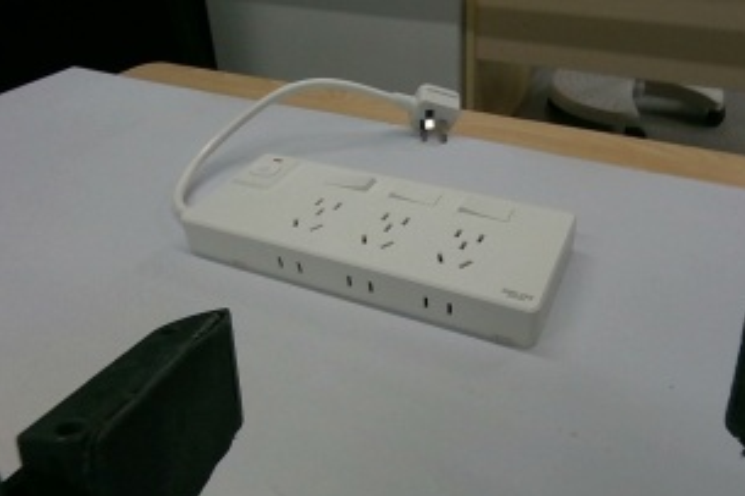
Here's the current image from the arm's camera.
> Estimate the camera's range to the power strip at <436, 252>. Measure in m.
0.273 meters.
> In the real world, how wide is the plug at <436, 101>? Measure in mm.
33 millimeters.
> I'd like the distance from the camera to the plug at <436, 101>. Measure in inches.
16.1 inches.
